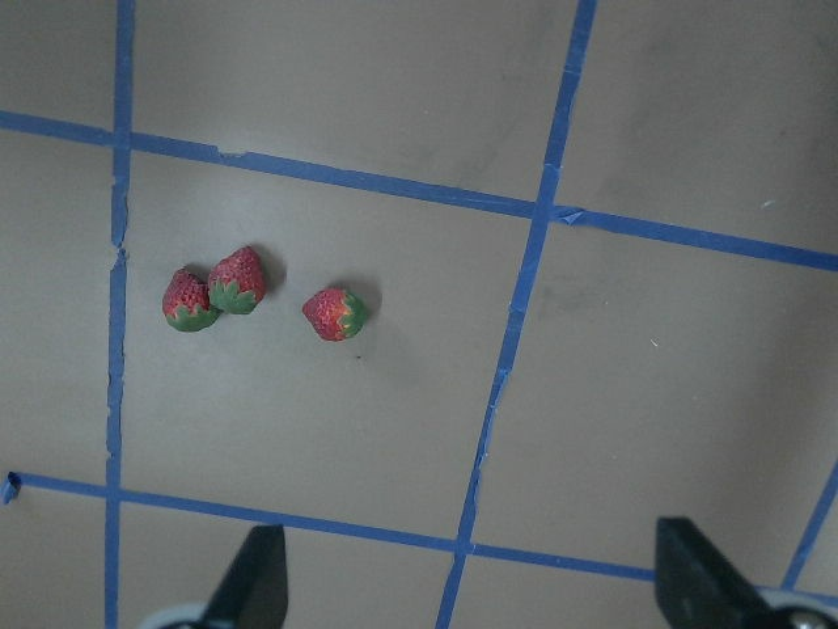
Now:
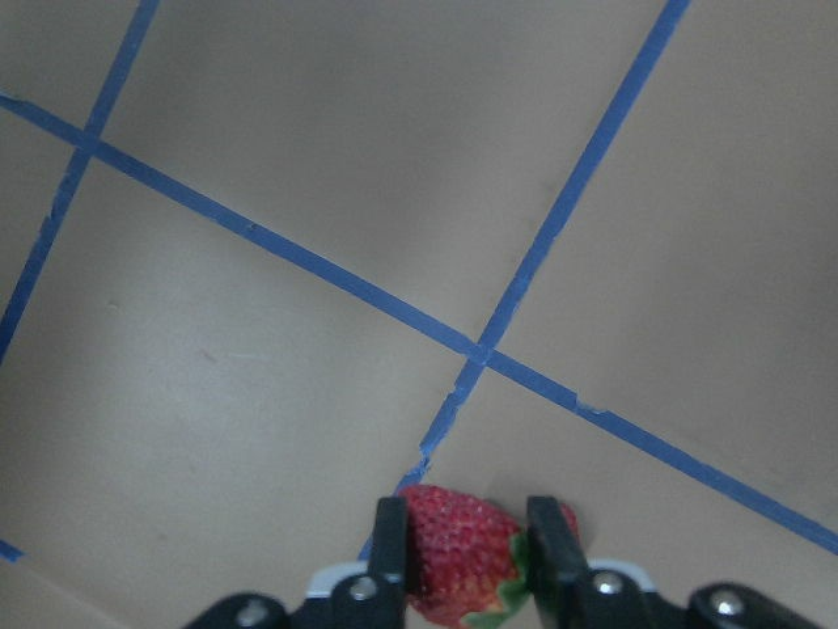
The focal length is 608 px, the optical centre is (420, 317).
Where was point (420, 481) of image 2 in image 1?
[127, 271]
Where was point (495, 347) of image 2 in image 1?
[130, 129]
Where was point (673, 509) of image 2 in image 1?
[338, 219]
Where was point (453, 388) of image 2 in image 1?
[113, 179]
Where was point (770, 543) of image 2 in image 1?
[428, 220]
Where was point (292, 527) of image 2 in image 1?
[47, 347]
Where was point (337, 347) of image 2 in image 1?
[3, 180]
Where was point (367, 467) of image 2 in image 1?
[79, 275]
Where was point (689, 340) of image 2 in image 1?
[286, 61]
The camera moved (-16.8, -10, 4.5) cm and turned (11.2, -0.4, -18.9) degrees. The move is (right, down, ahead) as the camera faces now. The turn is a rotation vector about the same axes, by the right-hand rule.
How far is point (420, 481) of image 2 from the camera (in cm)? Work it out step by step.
Match in image 1: (127, 271)
Lens distortion: small
Without the rotation = (127, 271) rotated by (-11.2, 0.4, 18.9) degrees = (146, 297)
Disparity in x = 146 - 420 = -274 px
Pixels from centre = 146 - 420 = -274 px
Depth = (focal length · move right - pixels from centre · move ahead) / disparity = (608 · (-16.8) - (-274) · 4.5) / (-274) = (-10214.4 - (-1233)) / (-274) = -8981.4 / (-274) = 32.8 cm
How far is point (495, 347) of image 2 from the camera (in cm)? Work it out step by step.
Match in image 1: (130, 129)
Lens distortion: small
Without the rotation = (130, 129) rotated by (-11.2, 0.4, 18.9) degrees = (204, 174)
Disparity in x = 204 - 495 = -291 px
Pixels from centre = 204 - 420 = -216 px
Depth = (focal length · move right - pixels from centre · move ahead) / disparity = (608 · (-16.8) - (-216) · 4.5) / (-291) = (-10214.4 - (-972)) / (-291) = -9242.4 / (-291) = 31.8 cm
